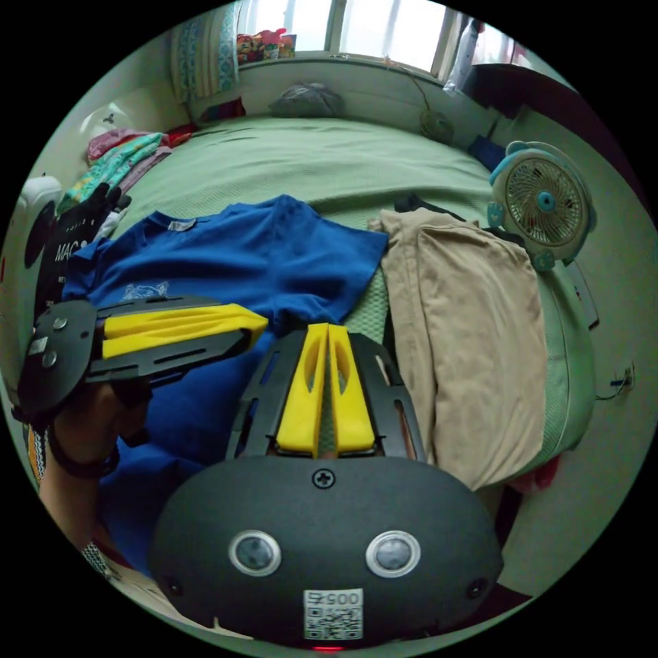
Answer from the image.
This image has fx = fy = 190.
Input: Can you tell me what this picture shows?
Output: Two black grippers with yellow fingers are held over clothes laid out on a bed in a room with a window.
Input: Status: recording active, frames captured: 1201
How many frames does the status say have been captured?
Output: The status says 1201 frames have been captured.
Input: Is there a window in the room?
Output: Yes, at the top.
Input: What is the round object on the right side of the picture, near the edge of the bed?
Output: A small electric fan.
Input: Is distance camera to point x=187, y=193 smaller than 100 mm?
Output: Nope
